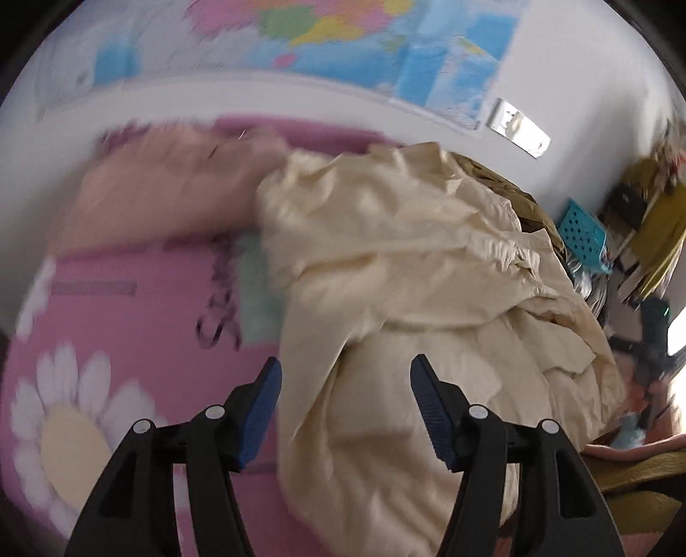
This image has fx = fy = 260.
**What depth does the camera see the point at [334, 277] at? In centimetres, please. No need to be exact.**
Approx. 19 cm

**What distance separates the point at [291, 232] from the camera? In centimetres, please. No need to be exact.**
Approx. 20 cm

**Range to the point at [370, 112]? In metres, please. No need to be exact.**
Approx. 0.39 m

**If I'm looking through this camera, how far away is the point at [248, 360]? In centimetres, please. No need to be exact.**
Approx. 18 cm

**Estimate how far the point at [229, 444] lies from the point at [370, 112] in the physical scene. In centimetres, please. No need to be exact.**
Approx. 51 cm

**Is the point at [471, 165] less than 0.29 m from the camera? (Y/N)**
N

